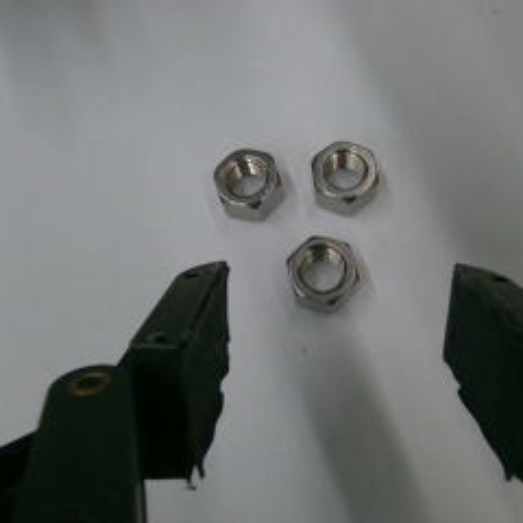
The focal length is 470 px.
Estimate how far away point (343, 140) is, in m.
0.172
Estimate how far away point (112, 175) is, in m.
0.174
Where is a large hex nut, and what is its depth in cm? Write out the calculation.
Location: (321, 249)
Edges: (324, 238), (324, 310)
Apparent size = 310 − 238 = 72 px
Real size ≈ 2.4 cm
Depth = focal length × real size / apparent size = 470 × 2.4 / 72 = 15.7 cm
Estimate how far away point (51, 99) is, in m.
0.187
